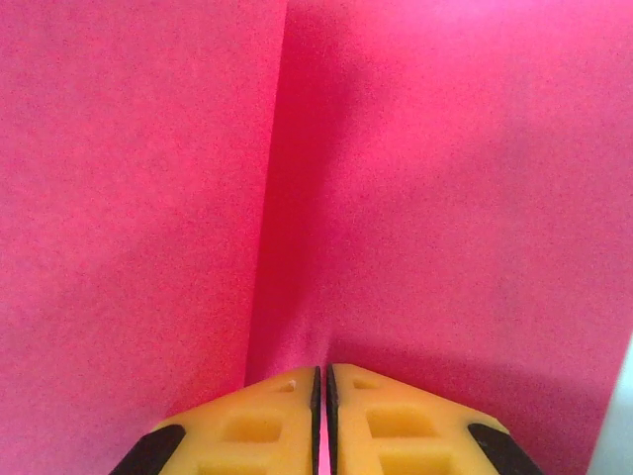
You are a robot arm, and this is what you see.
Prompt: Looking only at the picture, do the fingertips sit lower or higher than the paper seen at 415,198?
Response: Lower

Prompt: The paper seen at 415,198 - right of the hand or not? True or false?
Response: True

